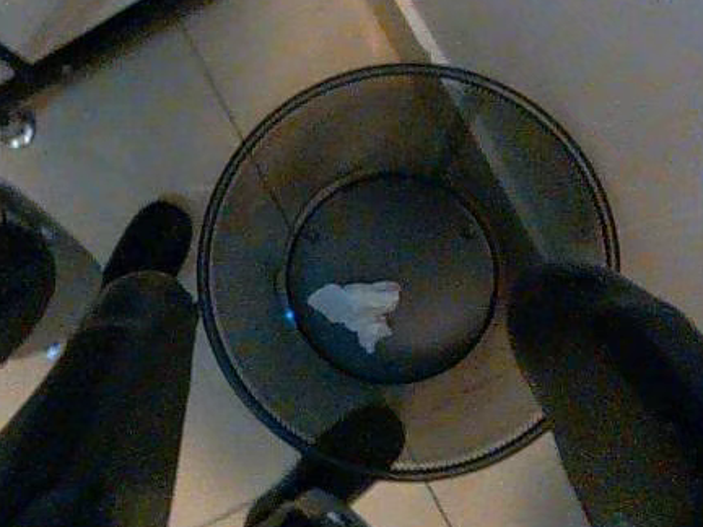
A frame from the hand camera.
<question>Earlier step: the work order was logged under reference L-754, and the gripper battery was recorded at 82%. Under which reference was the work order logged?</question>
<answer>L-754</answer>
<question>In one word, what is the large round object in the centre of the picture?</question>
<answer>Bin</answer>
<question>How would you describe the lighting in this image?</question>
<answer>Dim, with visible grain</answer>
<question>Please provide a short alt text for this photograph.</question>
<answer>Overhead view into a nearly empty mesh bin</answer>
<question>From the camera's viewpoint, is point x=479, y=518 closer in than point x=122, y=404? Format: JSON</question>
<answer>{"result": false}</answer>
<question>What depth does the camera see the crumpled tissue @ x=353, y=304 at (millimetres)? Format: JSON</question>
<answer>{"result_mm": 620}</answer>
